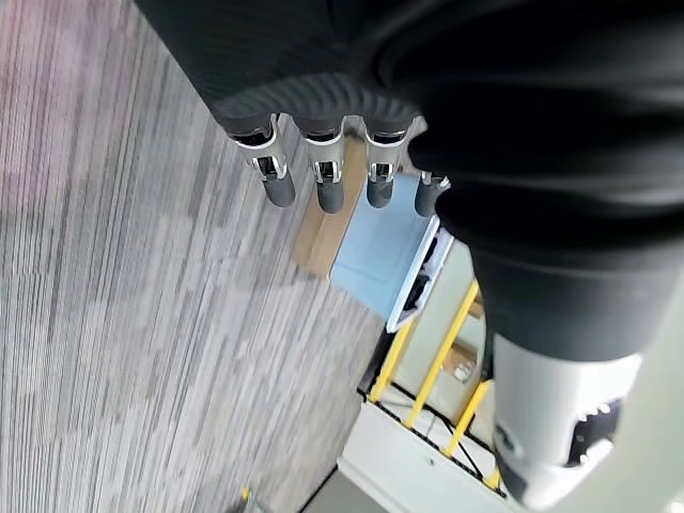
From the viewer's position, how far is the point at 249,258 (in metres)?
0.95

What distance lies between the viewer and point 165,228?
2.321 ft

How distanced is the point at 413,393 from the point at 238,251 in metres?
2.12

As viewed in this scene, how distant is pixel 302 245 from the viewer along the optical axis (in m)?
1.09

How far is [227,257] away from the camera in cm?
88.5

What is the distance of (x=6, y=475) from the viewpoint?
0.67m

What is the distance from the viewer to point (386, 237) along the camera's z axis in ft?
3.19

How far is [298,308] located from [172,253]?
61.6 centimetres

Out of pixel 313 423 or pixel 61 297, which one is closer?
pixel 61 297

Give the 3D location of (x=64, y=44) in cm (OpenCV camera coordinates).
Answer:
(-39.2, -31.9, 45.5)

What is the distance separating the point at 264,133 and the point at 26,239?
632 mm

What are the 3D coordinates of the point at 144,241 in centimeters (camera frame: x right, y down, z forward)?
(-41.7, -7.1, 68.5)

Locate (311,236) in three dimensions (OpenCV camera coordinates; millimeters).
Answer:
(-122, -126, 1075)

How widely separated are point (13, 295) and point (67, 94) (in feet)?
1.10

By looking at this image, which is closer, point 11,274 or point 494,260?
point 494,260

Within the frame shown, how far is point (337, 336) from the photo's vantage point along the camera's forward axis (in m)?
1.76

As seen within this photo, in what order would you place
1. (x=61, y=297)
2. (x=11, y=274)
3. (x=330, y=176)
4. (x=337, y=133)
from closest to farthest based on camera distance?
(x=337, y=133) → (x=330, y=176) → (x=11, y=274) → (x=61, y=297)

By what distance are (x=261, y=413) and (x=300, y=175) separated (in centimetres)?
105.0

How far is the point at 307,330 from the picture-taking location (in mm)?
1458

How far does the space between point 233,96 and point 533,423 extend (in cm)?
9.9

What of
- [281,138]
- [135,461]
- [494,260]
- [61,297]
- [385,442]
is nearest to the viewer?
[494,260]

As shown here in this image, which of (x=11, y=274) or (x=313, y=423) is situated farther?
(x=313, y=423)

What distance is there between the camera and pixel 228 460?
1.42 metres
